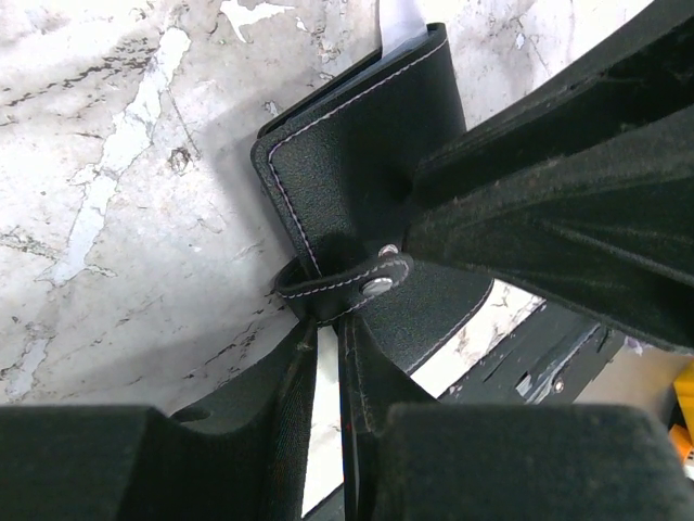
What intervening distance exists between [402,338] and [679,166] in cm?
10.5

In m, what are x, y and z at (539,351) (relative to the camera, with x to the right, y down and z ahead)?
(0.125, 0.059, 0.301)

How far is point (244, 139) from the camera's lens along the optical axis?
126mm

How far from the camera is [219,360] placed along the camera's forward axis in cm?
13.9

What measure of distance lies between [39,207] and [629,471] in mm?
110

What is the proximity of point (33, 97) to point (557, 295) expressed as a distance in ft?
0.426

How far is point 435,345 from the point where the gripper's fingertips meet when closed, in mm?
57

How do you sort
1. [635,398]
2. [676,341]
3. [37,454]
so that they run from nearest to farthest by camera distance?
[37,454]
[676,341]
[635,398]

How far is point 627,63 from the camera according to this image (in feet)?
0.349

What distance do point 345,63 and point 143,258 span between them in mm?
81

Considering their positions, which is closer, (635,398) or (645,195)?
(645,195)

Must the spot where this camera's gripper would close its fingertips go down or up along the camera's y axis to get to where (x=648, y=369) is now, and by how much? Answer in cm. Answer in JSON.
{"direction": "down", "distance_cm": 10.4}

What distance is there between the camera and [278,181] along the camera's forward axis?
0.399 ft

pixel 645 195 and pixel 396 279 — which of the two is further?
pixel 396 279

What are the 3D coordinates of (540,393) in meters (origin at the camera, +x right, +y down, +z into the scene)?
(0.131, 0.090, 0.315)

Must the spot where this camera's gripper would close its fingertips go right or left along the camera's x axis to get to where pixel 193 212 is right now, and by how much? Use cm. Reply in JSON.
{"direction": "left", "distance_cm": 3.4}

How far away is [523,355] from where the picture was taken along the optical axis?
0.940 ft

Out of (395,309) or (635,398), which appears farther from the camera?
(635,398)

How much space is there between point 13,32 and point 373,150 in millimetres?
86

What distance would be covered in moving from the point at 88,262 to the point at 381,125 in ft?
0.277

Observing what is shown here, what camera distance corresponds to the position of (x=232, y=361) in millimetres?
142

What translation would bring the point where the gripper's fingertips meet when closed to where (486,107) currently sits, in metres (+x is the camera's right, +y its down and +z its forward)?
(0.063, -0.083, 0.045)

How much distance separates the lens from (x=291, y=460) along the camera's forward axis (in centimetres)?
8.3

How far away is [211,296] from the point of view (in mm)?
131

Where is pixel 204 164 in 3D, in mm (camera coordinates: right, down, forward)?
(-36, -24, 120)

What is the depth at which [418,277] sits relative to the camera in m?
0.165

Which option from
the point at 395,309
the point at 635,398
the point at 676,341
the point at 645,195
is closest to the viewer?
the point at 645,195
